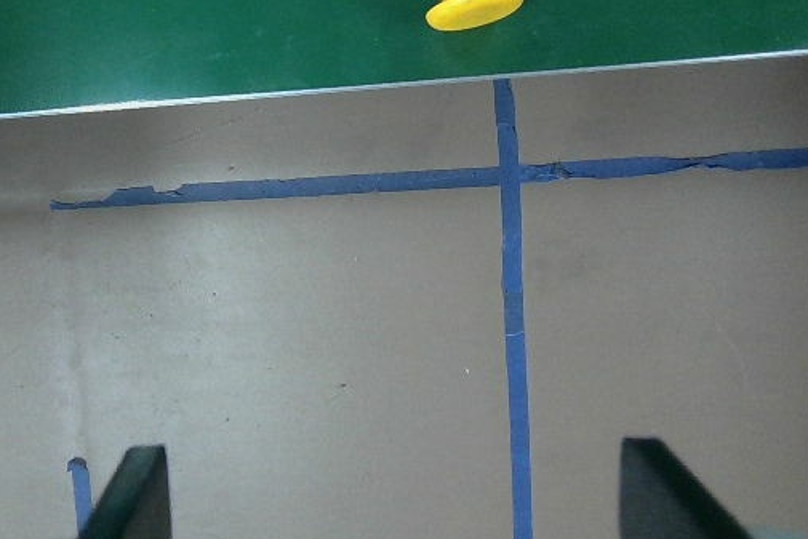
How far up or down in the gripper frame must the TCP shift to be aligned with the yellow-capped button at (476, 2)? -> 11.6cm up
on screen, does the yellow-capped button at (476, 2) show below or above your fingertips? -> above
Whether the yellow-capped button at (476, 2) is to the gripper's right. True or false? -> true
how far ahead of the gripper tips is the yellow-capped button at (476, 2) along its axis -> approx. 13.3cm
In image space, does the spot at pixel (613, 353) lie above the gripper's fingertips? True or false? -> true
